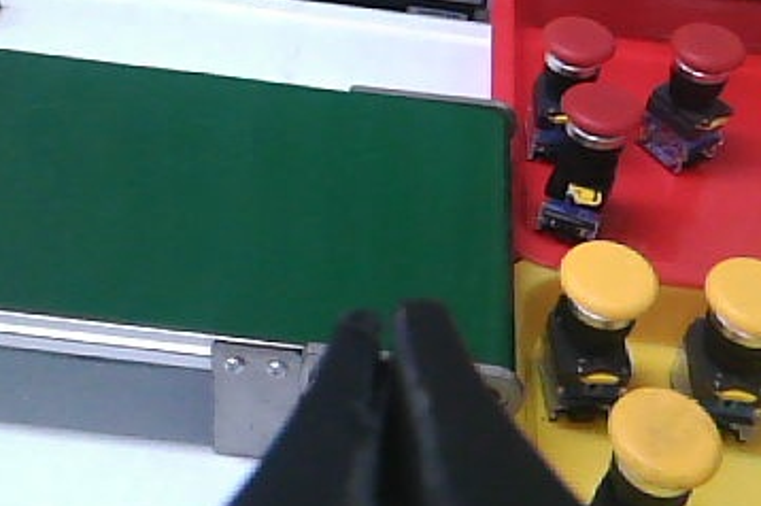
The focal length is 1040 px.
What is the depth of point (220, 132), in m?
0.463
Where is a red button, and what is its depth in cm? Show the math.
Location: (581, 43)
Edge pixels: (545, 41), (615, 41)
Size in pixels = 615 - 545 = 70 px
Physical size: about 3.6 cm
Distance = focal length * physical size / size in pixels = 1040 * 3.6 / 70 = 53.5 cm
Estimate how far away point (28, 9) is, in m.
0.643
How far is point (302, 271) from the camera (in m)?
0.407
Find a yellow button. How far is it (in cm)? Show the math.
Location: (609, 277)
Edge pixels: (576, 247), (641, 311)
Size in pixels = sqrt((641 - 576)^2 + (311 - 247)^2) = 91 px
Physical size: about 3.5 cm
Distance = focal length * physical size / size in pixels = 1040 * 3.5 / 91 = 40.0 cm
